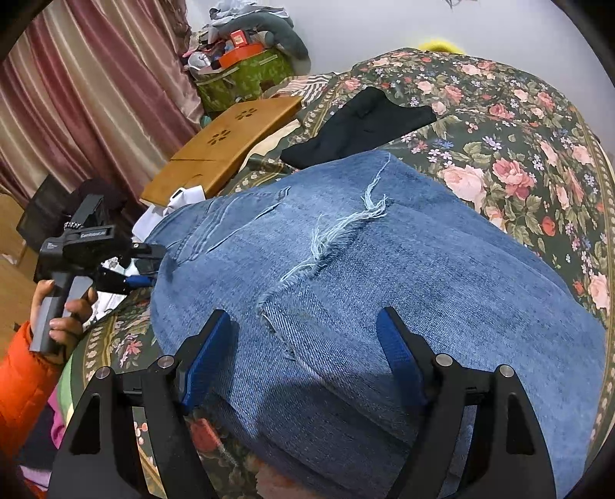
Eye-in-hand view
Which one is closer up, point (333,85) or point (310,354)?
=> point (310,354)
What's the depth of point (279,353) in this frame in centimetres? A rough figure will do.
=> 10
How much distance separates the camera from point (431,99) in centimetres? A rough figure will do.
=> 39
